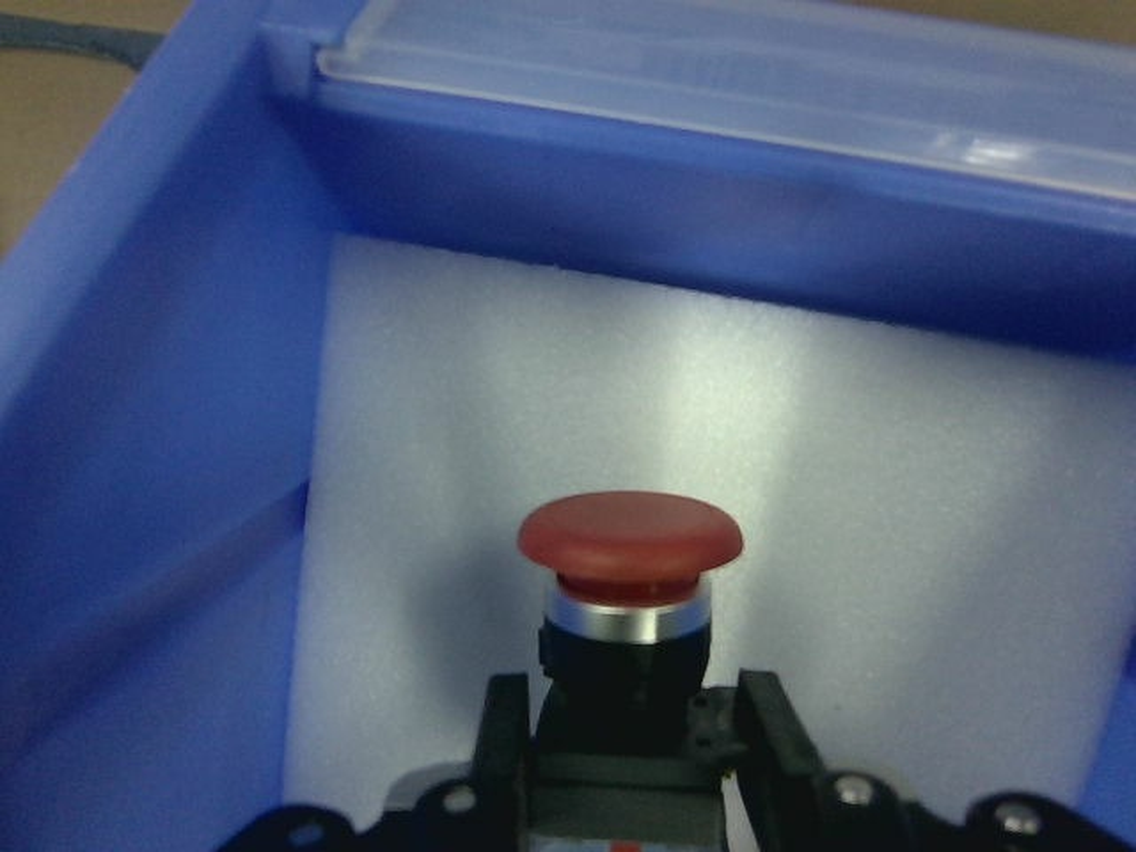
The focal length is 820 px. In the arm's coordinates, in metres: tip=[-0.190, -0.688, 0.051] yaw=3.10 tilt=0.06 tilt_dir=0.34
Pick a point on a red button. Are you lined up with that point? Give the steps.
Red button: at (616, 545)
Spot straight below the gripper: (632, 725)
Gap right in the picture ≈ -0.003 m
Gap up in the picture ≈ 0.042 m
Picture right, in the arm's axes = (cos(yaw), sin(yaw)) = (cos(3.10), sin(3.10)) = (-0.999, 0.042)
Picture up, in the arm's axes = (-sin(yaw), cos(yaw)) = (-0.042, -0.999)
Move = gap right × picture right + gap up × picture up = -0.003 × (-0.999, 0.042) + 0.042 × (-0.042, -0.999) = (0.001, -0.042) m
New position = tip + move = (-0.190, -0.688) + (0.001, -0.042) = (-0.189, -0.730) m
Distance to move = √(0.001² + (-0.042)²) = 0.042 m
Lined up (within 0.02 m)? 0.042 ≥ 0.02, so no
